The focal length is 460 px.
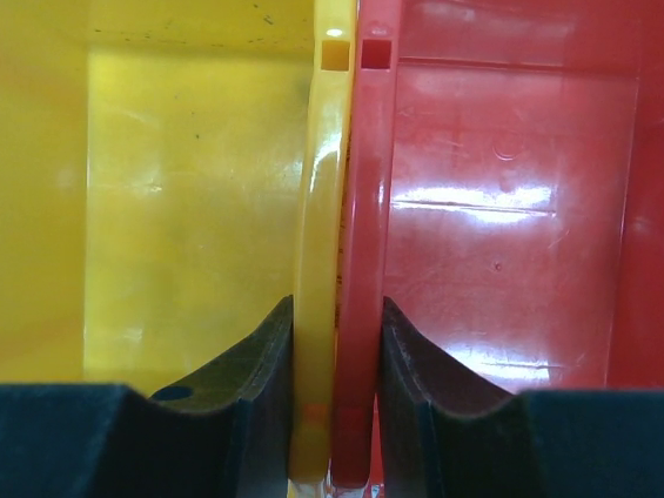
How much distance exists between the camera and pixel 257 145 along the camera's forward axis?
0.191 meters

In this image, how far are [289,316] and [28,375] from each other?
0.377 feet

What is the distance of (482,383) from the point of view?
0.262 ft

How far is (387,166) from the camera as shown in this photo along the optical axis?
112mm

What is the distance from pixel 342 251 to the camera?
11.3cm

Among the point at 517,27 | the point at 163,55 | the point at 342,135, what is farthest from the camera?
the point at 163,55

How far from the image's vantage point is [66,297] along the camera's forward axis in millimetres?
187

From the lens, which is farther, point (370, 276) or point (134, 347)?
point (134, 347)

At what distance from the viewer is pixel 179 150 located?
19.2 centimetres

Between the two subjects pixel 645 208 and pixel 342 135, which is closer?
pixel 342 135

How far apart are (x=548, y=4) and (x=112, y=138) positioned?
0.174 meters

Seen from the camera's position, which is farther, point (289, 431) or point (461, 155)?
point (461, 155)

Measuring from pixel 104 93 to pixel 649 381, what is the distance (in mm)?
251

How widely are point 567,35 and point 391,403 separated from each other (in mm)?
153

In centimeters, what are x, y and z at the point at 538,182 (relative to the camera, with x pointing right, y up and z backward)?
(8.6, 2.8, -18.9)

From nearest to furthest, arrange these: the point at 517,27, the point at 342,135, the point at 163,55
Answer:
the point at 342,135
the point at 517,27
the point at 163,55

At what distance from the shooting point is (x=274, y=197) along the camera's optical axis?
0.630 ft

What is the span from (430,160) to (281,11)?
80mm

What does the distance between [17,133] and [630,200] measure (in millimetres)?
234

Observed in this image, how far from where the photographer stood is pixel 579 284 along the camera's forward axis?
193mm

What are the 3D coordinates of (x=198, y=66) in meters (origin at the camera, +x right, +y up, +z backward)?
(-0.055, 0.075, -0.189)

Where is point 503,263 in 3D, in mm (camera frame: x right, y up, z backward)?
(72, -6, -192)

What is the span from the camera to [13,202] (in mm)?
159
